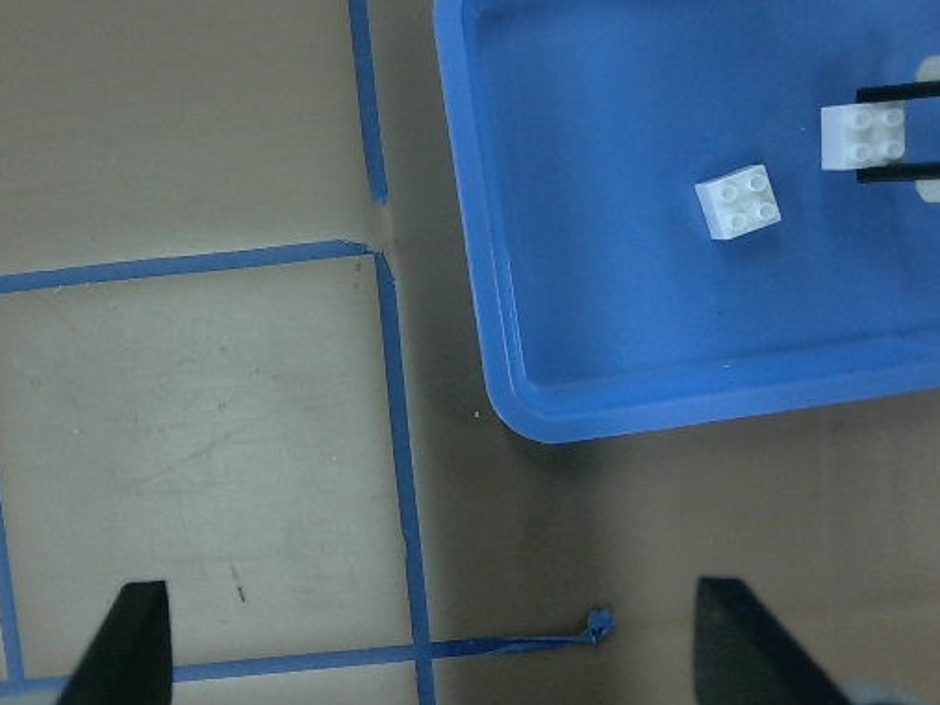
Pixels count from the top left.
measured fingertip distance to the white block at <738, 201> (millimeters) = 364
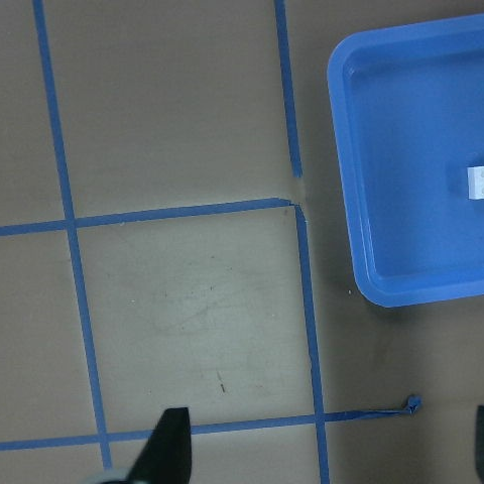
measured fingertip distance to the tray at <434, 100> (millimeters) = 392
